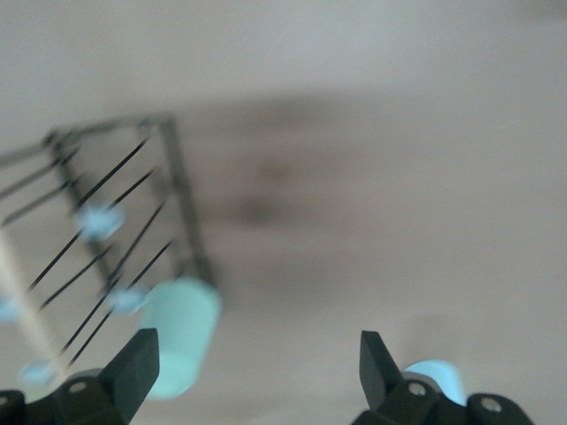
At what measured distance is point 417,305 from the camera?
427 millimetres

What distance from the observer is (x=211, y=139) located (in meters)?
0.354

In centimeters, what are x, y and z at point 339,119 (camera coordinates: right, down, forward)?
(5.3, -9.4, 33.9)

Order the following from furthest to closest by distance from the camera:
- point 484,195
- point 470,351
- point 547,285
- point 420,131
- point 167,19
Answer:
point 470,351 > point 547,285 > point 484,195 > point 420,131 > point 167,19

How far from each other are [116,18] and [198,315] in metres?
0.293

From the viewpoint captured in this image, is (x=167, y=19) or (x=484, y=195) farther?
(x=484, y=195)

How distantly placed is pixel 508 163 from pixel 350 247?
0.608ft

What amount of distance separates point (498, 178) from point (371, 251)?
0.153m

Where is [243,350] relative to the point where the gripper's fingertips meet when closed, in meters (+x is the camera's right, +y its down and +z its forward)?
(-0.048, 0.130, 0.311)

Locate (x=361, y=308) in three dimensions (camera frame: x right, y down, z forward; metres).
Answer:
(0.095, 0.120, 0.434)

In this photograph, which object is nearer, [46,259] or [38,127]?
[38,127]

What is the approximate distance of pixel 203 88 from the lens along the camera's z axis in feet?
1.095

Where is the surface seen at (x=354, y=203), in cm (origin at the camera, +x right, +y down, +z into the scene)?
(7.5, -1.2, 37.5)

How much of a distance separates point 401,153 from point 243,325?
0.293 metres

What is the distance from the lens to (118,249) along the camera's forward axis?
416 millimetres

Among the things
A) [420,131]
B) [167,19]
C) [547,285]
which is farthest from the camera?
[547,285]

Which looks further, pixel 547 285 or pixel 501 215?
pixel 547 285

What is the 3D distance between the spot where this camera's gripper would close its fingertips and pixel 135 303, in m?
0.142

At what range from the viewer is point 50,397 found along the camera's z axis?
0.335 feet

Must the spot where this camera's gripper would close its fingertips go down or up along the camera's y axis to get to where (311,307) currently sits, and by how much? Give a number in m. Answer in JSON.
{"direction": "down", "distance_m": 0.060}

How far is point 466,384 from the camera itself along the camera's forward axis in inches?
18.88

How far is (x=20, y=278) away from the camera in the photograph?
233 millimetres

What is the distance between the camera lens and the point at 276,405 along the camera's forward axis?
0.518m

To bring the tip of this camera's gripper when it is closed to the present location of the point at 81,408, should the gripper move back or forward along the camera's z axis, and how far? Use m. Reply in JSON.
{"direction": "back", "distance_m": 0.070}

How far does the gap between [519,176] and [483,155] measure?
0.156 ft

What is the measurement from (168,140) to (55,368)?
0.224m

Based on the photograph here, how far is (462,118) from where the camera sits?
13.07 inches
